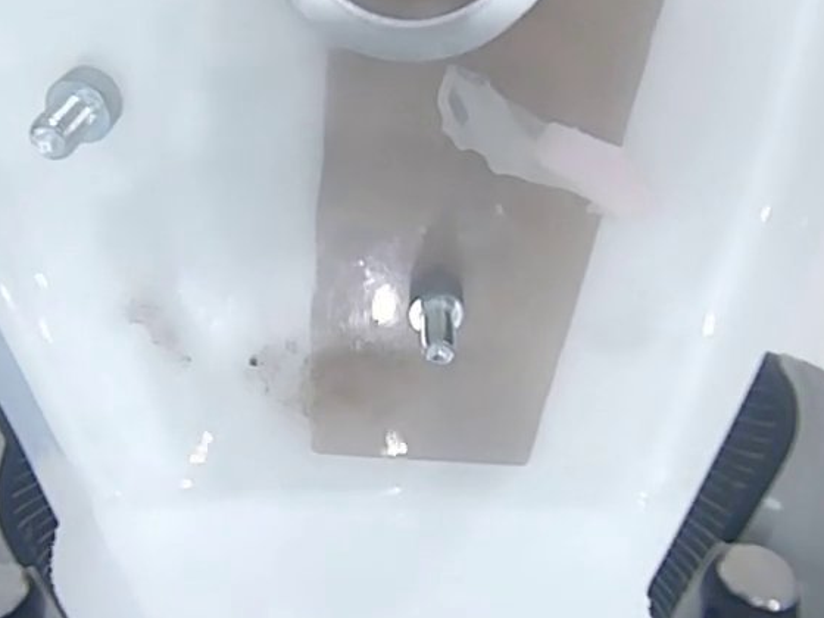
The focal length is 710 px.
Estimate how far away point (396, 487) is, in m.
0.210
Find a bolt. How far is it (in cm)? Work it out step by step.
Location: (439, 312)
Endpoints: (435, 293), (435, 365)
Size in pixels = 365 - 293 = 72 px
True size ≈ 1.7 cm
Depth = focal length * true size / size in pixels = 710 * 1.7 / 72 = 16.8 cm
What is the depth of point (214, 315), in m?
0.170
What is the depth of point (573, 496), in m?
0.211
